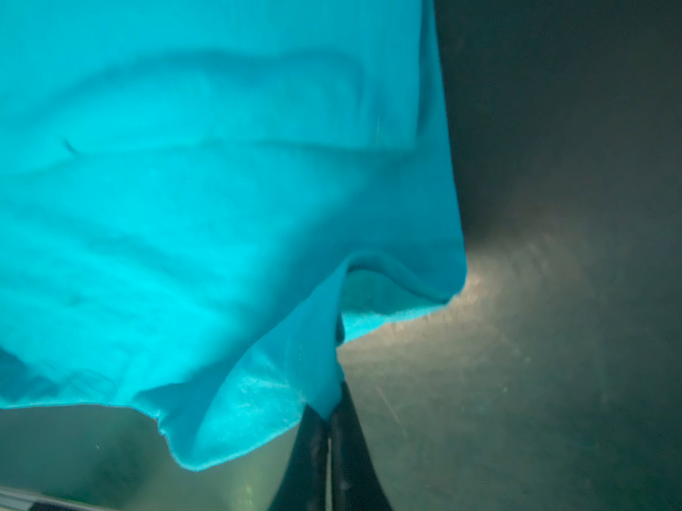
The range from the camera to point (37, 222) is 0.157 metres.
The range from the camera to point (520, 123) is 0.096 metres.
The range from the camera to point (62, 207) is 0.147 metres.
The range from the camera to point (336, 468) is 0.066 metres.
